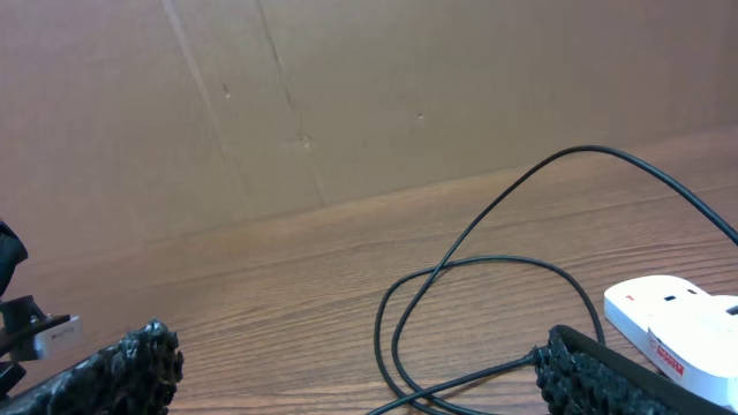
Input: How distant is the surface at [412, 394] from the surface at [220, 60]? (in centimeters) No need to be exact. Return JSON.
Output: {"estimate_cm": 54}
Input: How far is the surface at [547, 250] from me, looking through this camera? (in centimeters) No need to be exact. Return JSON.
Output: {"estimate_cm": 40}
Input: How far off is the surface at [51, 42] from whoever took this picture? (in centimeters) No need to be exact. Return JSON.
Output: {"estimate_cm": 59}
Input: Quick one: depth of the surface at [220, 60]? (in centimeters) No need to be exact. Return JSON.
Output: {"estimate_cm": 58}
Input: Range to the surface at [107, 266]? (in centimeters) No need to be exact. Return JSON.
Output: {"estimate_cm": 68}
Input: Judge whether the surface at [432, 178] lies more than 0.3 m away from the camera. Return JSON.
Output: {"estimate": true}
